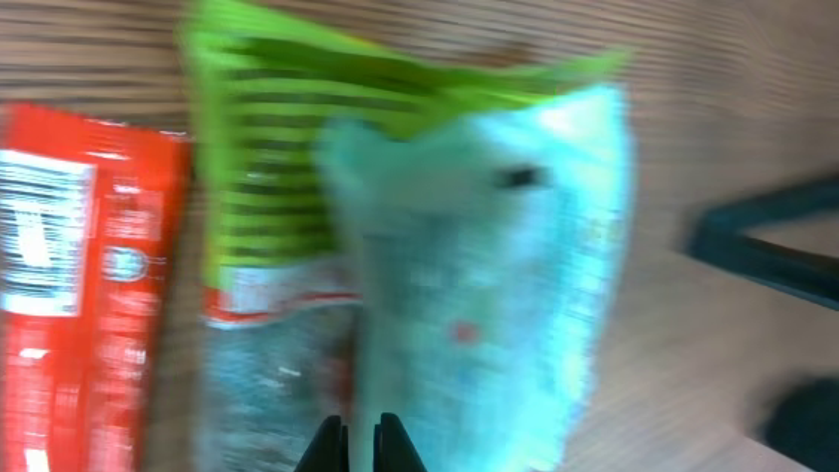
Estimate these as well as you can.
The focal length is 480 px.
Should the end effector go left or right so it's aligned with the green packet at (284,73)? Hmm, left.
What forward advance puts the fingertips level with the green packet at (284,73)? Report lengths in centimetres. 3.7 cm or so.
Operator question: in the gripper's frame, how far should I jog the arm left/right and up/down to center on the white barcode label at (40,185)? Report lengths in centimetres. It's 6.6 cm to the left and 4.4 cm up in the gripper's frame.
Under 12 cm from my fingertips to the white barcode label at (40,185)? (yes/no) Yes.
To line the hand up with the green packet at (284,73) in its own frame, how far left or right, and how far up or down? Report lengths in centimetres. The alignment correction needed for the green packet at (284,73) in the end effector's frame is 1.6 cm to the left and 6.5 cm up.
